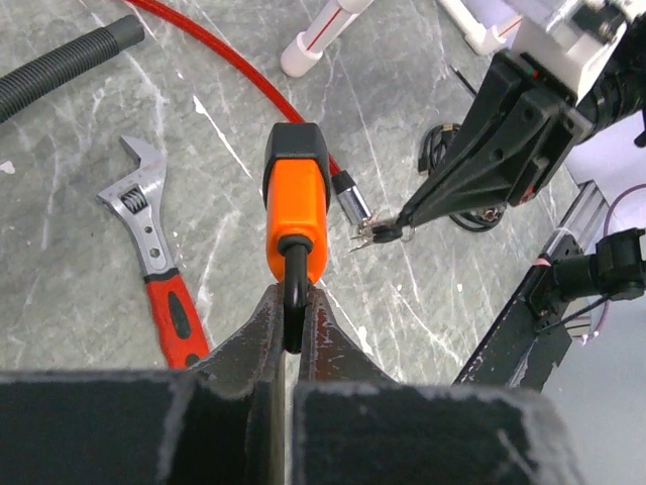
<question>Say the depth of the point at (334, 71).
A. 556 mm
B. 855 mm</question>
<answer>A. 556 mm</answer>
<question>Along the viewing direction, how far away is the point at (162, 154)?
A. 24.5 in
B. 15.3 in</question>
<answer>B. 15.3 in</answer>
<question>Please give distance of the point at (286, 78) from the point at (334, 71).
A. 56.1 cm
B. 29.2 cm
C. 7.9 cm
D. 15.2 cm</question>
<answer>C. 7.9 cm</answer>
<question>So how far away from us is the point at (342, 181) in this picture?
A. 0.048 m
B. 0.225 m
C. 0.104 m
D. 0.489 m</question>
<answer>D. 0.489 m</answer>
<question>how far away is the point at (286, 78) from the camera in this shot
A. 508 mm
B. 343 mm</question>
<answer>A. 508 mm</answer>
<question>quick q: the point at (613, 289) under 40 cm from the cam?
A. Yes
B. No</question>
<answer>B. No</answer>
